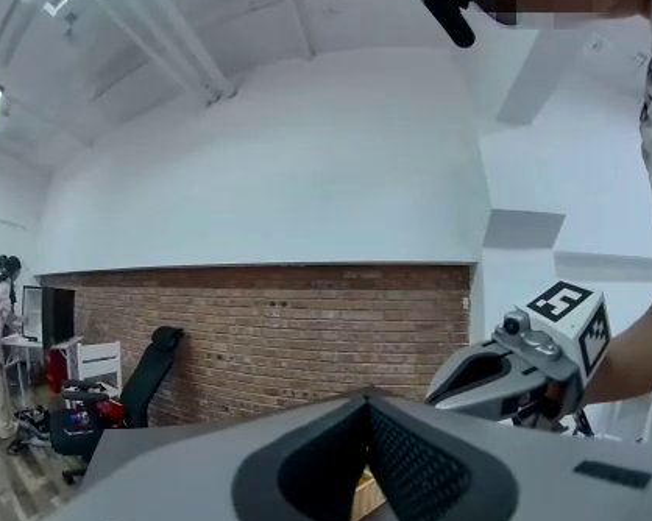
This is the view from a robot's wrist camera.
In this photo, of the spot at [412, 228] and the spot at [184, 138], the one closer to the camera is the spot at [412, 228].
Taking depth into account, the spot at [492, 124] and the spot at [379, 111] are 0.70 m apart.
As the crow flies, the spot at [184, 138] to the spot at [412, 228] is 1.97 m.
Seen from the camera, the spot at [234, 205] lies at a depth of 1.49 m.
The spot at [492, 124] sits 0.97 m from the camera.
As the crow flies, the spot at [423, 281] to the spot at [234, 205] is 1.26 m.
